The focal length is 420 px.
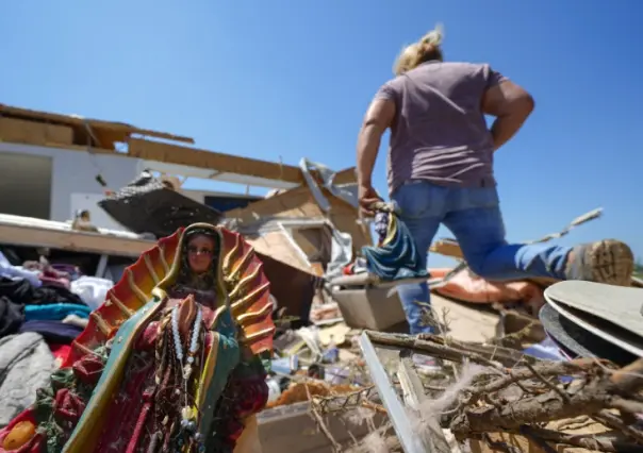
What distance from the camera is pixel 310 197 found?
285 inches

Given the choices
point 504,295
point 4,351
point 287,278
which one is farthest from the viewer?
point 287,278

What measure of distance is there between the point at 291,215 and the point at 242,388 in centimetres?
526

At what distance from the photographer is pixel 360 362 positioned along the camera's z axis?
2189mm

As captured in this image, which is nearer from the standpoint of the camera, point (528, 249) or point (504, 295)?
point (528, 249)

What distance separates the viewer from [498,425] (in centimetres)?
73

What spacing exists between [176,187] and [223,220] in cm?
129

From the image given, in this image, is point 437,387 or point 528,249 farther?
point 528,249

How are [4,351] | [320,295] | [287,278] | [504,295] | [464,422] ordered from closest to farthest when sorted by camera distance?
[464,422]
[4,351]
[504,295]
[287,278]
[320,295]

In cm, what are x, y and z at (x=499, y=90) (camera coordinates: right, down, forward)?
(92, -70, 218)

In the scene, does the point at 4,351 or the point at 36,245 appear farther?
the point at 36,245

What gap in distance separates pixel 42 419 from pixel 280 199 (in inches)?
221

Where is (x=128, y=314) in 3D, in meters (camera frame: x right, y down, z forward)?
(-0.74, 0.34, 1.61)

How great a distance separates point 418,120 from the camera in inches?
86.3

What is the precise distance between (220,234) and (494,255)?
4.07ft

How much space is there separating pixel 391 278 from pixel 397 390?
118 centimetres

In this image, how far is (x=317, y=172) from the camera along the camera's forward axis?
308 inches

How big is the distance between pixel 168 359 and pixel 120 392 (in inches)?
6.7

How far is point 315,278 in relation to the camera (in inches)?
192

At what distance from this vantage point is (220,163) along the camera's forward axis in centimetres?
741

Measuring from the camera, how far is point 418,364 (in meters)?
1.66

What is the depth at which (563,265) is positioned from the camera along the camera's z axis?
5.24 feet

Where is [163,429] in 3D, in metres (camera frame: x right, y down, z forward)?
(-0.46, 0.59, 1.22)
